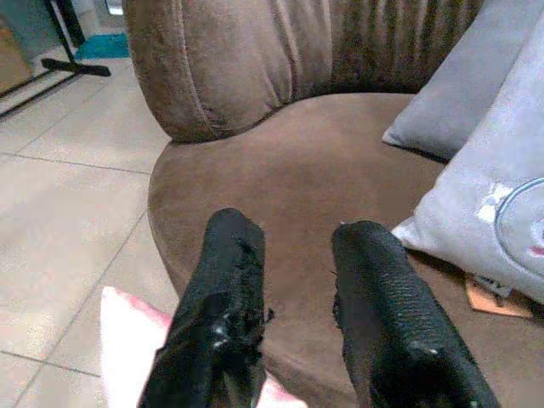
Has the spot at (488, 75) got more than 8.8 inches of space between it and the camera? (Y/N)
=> Y
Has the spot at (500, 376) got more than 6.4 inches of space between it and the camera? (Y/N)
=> Y
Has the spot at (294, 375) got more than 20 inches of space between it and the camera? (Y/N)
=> N
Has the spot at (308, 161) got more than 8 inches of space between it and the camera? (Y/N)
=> Y
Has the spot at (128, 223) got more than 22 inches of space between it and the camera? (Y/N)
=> Y
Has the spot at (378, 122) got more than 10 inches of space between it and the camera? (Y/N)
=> Y
